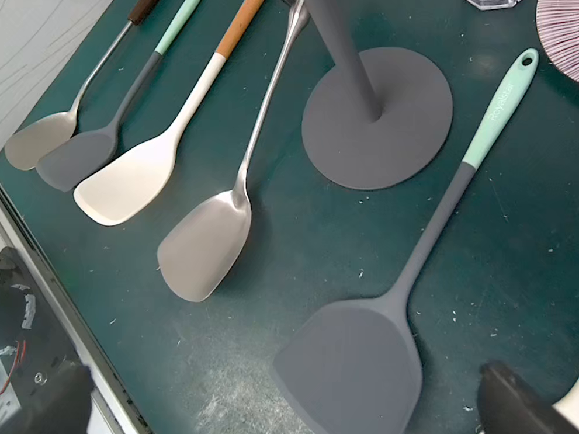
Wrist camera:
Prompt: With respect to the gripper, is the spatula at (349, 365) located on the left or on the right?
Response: right

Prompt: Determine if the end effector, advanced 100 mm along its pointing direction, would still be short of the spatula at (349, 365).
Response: yes

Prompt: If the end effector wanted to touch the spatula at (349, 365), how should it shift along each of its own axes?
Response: 48 mm to the right, 160 mm down and 131 mm forward

